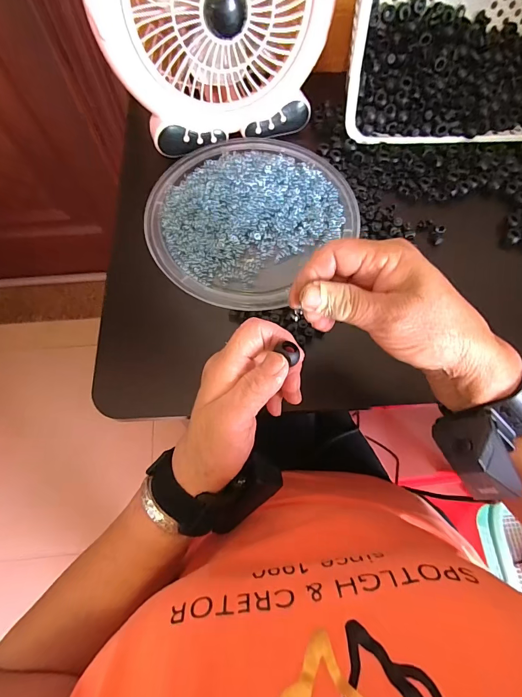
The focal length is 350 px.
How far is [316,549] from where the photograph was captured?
0.241 meters

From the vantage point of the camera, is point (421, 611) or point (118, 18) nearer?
point (421, 611)

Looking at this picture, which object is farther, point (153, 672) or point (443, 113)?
point (443, 113)

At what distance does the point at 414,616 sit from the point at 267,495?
0.135 meters

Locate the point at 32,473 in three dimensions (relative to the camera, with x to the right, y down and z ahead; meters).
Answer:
(-0.740, 0.405, 1.146)

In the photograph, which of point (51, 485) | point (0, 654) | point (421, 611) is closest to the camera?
point (421, 611)

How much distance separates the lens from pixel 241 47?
1.223 ft

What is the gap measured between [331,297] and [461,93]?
430 millimetres

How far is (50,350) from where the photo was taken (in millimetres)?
1117

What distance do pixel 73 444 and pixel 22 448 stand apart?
142 millimetres

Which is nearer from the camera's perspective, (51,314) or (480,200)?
(480,200)

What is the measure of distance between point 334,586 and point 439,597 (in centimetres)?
5.4

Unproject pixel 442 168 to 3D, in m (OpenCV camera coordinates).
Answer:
(0.228, -0.227, 0.445)

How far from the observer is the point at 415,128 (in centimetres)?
44.5

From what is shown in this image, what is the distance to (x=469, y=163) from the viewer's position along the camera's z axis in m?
0.448

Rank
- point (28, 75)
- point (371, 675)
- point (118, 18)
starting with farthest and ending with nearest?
point (28, 75) → point (118, 18) → point (371, 675)

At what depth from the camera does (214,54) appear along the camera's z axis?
37.2cm

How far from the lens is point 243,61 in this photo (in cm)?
38.5

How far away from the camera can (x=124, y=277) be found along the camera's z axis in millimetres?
790

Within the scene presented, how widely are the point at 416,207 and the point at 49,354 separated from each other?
1.110m

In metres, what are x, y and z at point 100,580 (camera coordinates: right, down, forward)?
(-0.112, 0.162, 0.248)

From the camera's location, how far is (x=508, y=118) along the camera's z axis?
46.1 centimetres

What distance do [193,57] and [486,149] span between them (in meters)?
0.375
